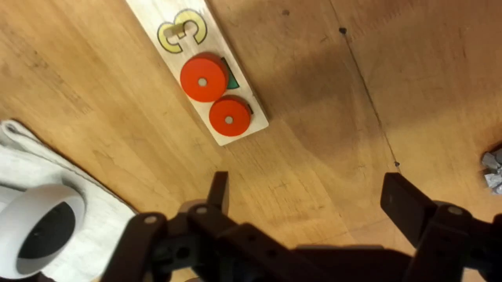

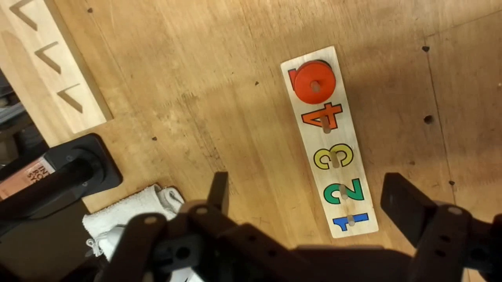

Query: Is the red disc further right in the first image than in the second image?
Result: No
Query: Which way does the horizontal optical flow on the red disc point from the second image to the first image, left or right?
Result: Left
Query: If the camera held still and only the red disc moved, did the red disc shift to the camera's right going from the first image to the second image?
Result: Yes
